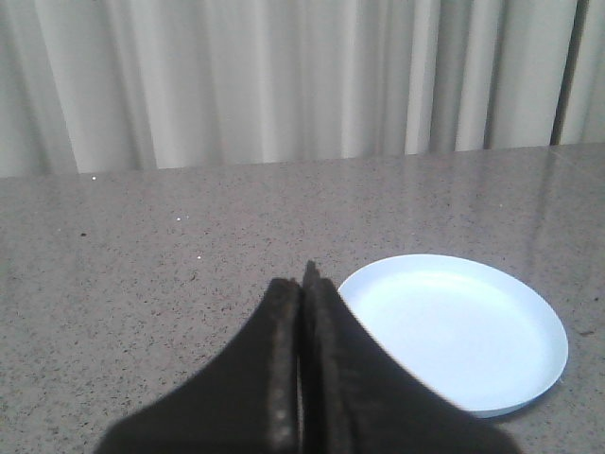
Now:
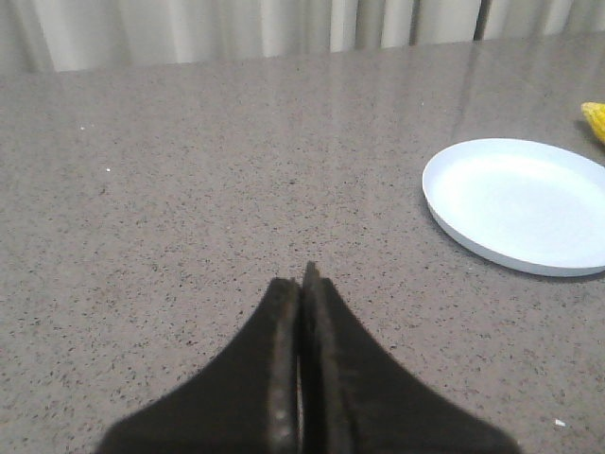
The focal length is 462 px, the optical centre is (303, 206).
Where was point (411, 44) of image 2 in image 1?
[486, 148]
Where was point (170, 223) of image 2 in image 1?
hidden
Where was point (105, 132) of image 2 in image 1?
[198, 224]
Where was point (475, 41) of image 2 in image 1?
[552, 145]
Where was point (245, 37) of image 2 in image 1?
[326, 141]
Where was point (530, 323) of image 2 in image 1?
out of view
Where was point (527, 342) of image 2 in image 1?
out of view
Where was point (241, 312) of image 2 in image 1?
hidden
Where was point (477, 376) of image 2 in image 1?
out of view
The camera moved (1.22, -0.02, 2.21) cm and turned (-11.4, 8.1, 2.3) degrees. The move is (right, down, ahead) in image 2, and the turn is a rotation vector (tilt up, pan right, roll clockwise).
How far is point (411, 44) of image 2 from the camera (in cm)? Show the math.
In image 1: (486, 148)
Lens distortion: small
Corrected for the turn = (486, 148) rotated by (11.4, -8.1, -2.3) degrees = (416, 50)
Disparity in y = 50 - 44 = 6 px, too small to triangulate
Depth ≈ 79.5 cm
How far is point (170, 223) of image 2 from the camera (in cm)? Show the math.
In image 1: hidden, so can't triangulate
Depth ≈ 41.1 cm
